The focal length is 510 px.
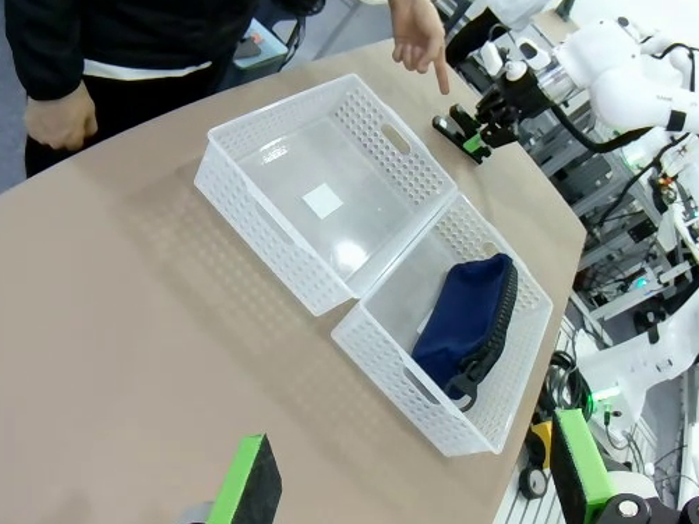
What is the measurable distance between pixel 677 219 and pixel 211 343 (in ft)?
8.004

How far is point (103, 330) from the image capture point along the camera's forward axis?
1.261ft

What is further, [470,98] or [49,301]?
[470,98]

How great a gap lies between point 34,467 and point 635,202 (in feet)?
9.340

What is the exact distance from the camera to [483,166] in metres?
0.911

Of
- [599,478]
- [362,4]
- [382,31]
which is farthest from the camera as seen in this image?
[382,31]

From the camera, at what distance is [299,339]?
49.5 cm

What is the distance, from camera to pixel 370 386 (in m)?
0.516

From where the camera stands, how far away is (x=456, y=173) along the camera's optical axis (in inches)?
32.85

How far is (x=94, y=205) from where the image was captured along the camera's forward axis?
432 mm

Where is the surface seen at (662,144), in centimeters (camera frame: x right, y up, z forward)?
(167.9, 66.3, 232.7)

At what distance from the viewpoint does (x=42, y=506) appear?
288 mm

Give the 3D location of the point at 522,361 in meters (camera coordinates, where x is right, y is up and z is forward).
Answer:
(0.213, -0.122, 0.590)

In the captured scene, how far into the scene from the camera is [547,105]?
2.560 feet

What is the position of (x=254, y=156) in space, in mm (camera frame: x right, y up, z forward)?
(-111, 123, 576)

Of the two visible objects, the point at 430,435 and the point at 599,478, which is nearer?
the point at 599,478

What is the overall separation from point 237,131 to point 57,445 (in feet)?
1.112

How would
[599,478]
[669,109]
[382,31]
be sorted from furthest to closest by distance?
[382,31] → [669,109] → [599,478]

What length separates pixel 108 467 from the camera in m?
0.332

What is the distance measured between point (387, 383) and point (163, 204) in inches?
11.42

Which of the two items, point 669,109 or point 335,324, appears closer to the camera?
point 335,324

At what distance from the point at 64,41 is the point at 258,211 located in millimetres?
301

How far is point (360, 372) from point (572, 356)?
0.690 meters
